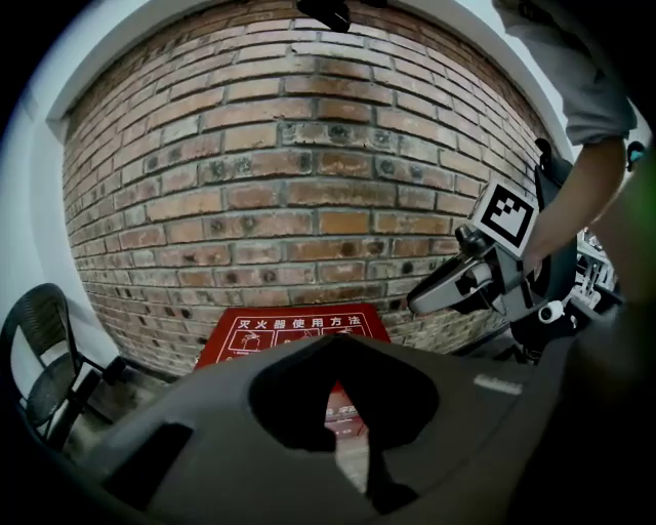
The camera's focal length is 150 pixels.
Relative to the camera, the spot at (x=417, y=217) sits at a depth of 34 centimetres.
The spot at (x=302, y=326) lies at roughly 31 centimetres from the camera.
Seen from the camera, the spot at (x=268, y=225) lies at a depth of 30 centimetres.
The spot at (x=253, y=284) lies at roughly 34 centimetres from the camera.
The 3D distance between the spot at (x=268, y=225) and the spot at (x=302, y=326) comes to 22 centimetres.
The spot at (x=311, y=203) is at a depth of 30 centimetres.
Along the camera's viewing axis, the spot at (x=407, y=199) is 32 centimetres out.
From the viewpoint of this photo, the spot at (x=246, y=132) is 23 centimetres away.
